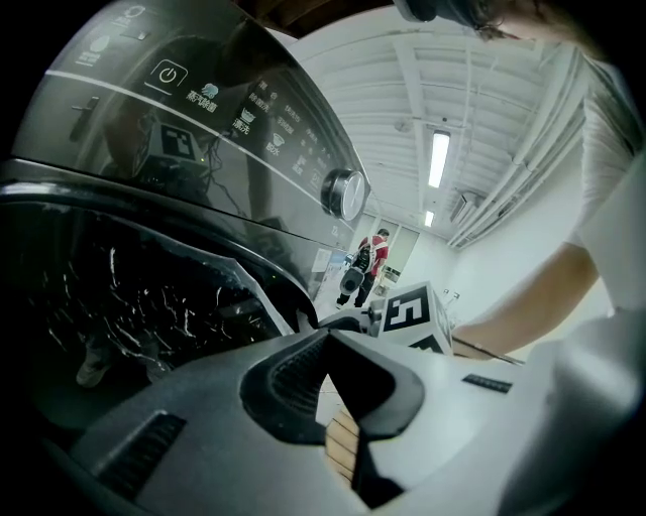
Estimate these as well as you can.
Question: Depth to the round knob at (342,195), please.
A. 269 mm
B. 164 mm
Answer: B

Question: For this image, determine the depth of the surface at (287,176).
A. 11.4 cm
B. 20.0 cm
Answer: A

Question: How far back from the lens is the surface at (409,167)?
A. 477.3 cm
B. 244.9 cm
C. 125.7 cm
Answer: B

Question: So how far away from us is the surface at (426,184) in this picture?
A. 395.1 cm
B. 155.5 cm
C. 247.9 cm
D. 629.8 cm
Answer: C

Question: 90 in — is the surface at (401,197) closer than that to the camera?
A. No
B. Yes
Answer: A

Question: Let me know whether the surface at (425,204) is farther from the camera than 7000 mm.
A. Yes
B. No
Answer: B

